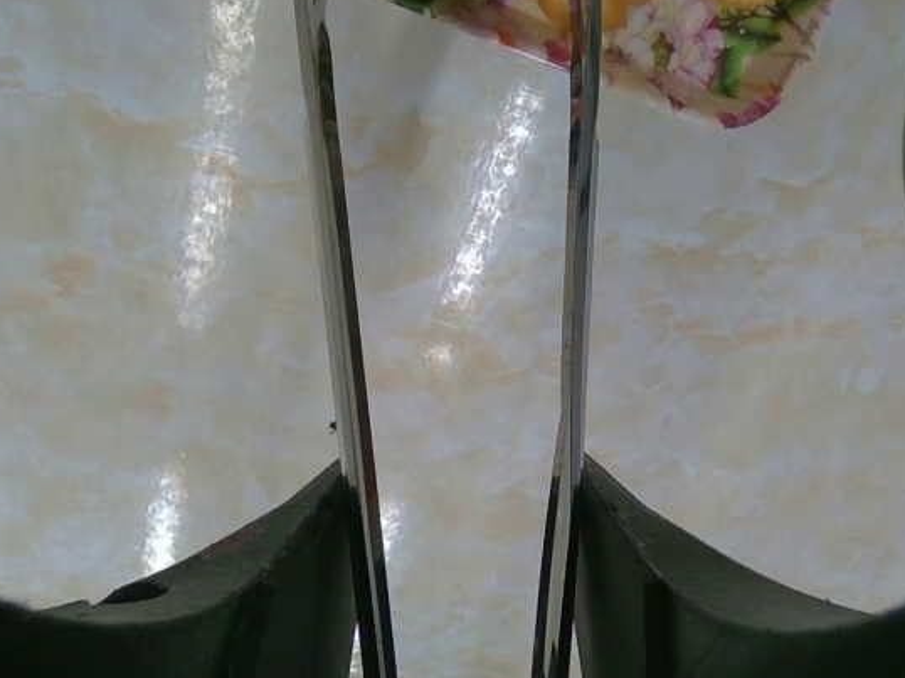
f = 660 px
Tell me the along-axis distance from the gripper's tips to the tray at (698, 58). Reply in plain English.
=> Counting only the direction the gripper points, the tray is ahead of the jaw tips by 125 mm.
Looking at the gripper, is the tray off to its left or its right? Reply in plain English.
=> To reach the tray, the hand has to go right.
